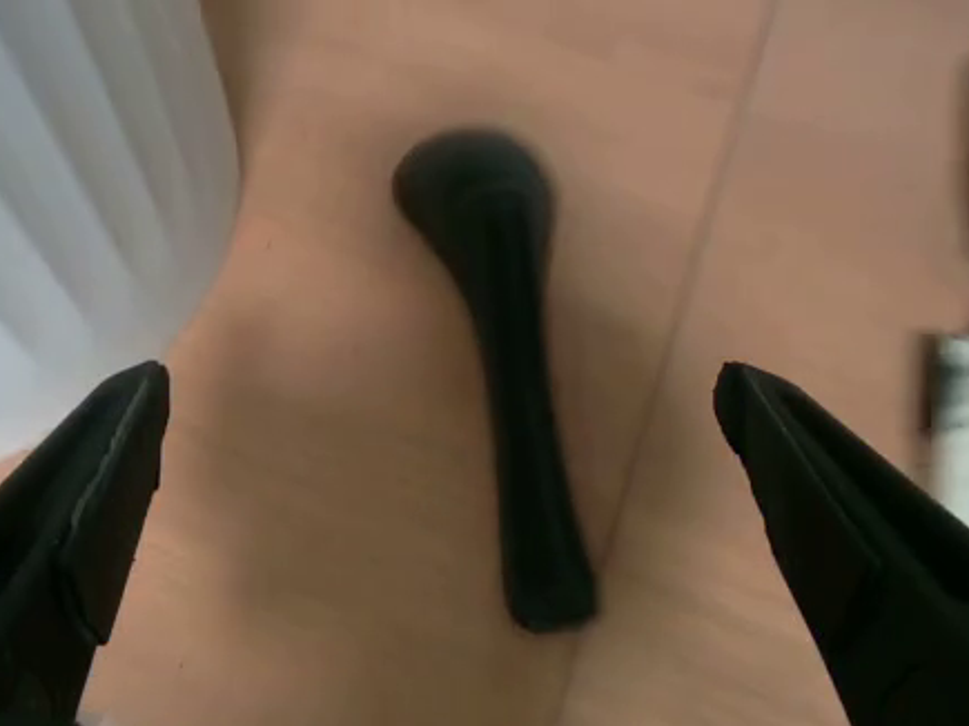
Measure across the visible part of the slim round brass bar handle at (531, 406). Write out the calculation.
True size ≈ 13.1 cm
Edges: (456, 132), (590, 617)
Apparent size = √((590 - 456)² + (617 - 132)²) = 503 px
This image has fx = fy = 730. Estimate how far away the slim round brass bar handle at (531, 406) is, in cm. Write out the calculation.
Depth = focal length · true size / apparent size = 730 · 13.1 / 503 = 19.0 cm
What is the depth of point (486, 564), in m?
0.169
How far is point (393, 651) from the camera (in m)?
0.161
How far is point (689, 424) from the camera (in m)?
0.186
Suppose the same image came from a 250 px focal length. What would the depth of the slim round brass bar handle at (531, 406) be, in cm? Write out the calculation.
Depth = focal length · true size / apparent size = 250 · 13.1 / 503 = 6.5 cm
